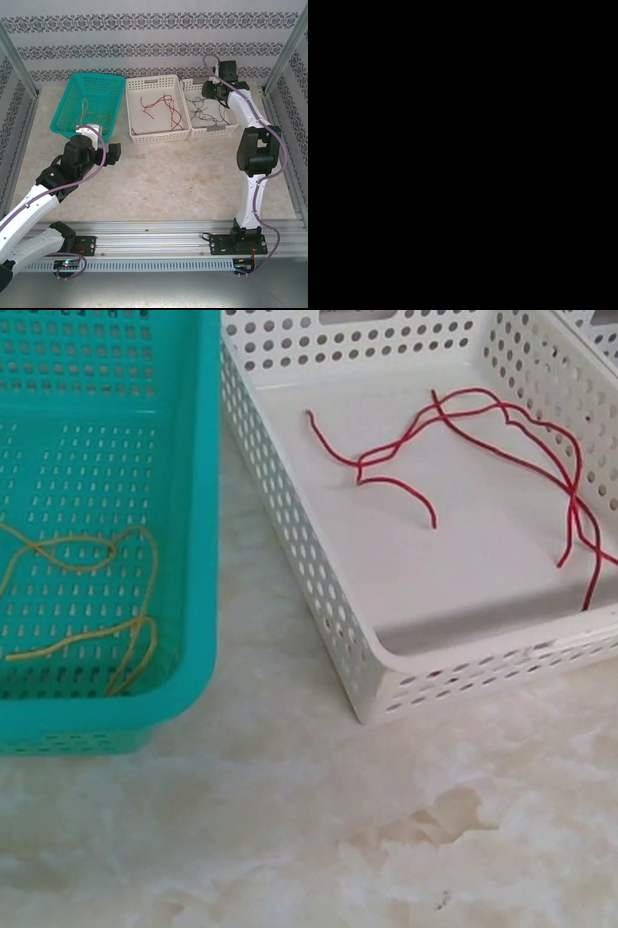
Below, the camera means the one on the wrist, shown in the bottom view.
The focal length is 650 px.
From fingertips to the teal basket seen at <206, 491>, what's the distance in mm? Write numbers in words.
Two hundred forty-three millimetres.
